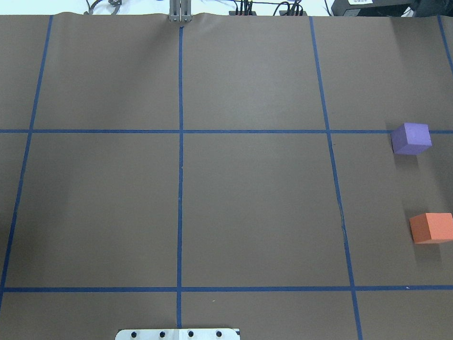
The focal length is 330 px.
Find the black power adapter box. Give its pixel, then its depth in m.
(340, 8), 1.142 m
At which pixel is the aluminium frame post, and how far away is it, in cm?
(180, 11), 98.7 cm
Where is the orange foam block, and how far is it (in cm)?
(426, 228), 76.4 cm
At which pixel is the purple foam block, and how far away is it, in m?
(406, 139), 0.838 m
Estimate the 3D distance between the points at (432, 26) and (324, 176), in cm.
63.9
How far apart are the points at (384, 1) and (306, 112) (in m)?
0.574
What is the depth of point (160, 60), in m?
0.983
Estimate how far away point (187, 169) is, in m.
0.865
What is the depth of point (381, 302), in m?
0.756
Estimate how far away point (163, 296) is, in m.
0.755
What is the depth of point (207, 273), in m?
0.771
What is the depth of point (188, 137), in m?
0.896
